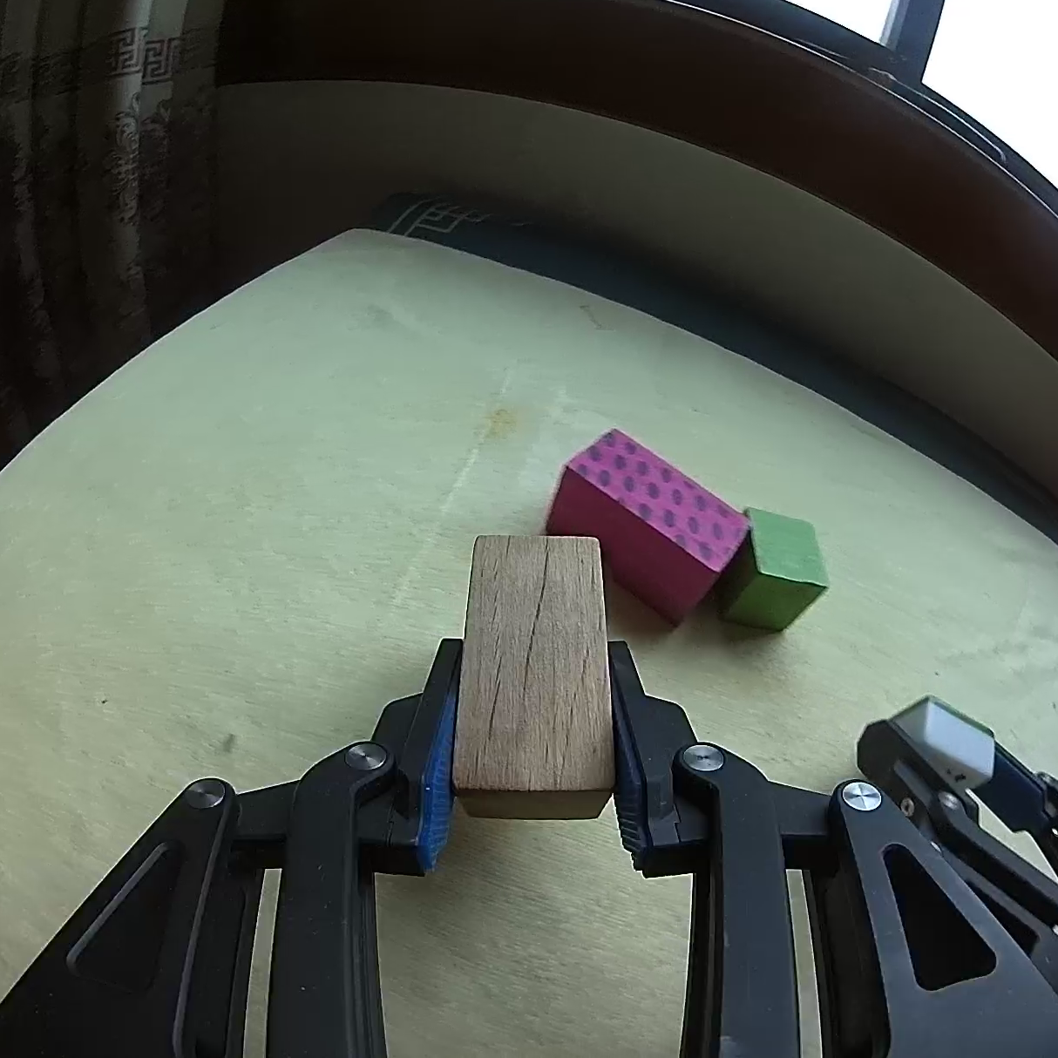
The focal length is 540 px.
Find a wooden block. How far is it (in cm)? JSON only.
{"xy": [531, 753], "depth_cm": 8.8}
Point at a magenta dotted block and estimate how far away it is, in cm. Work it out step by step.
Pixel: (667, 536)
Edge pixels: (565, 467), (718, 575)
Size in pixels = √((718 − 565)² + (575 − 467)²) = 187 px
Actual size ≈ 5.7 cm
Distance from the camera = focal length × actual size ÷ size in pixels = 540 × 5.7 ÷ 187 = 16.5 cm
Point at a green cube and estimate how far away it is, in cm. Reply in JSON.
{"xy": [773, 576], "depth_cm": 15.2}
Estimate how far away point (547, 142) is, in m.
0.338
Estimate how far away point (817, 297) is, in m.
0.353
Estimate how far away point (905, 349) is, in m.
0.348
